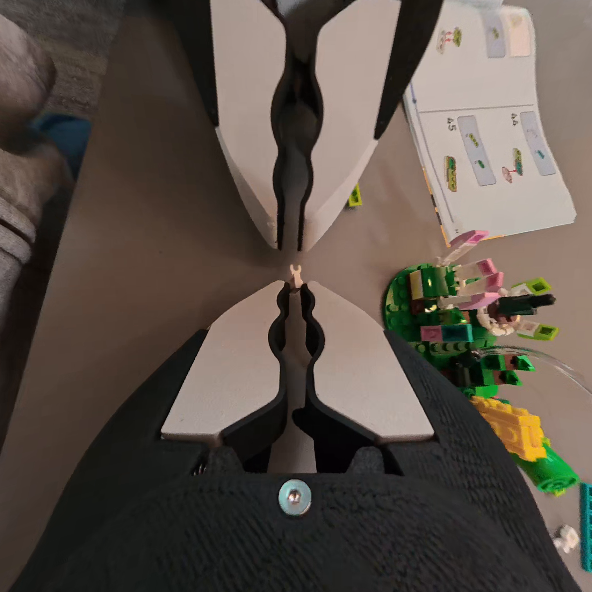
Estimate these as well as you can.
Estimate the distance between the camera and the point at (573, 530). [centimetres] roughly 16.3 centimeters
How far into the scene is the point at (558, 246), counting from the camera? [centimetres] roughly 21.1 centimeters
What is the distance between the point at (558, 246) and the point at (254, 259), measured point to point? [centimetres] roughly 22.8 centimeters
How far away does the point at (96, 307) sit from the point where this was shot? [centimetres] roughly 13.2 centimeters
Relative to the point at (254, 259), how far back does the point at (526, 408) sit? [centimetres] roughly 2.4 centimeters
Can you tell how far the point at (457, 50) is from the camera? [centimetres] roughly 20.8 centimeters
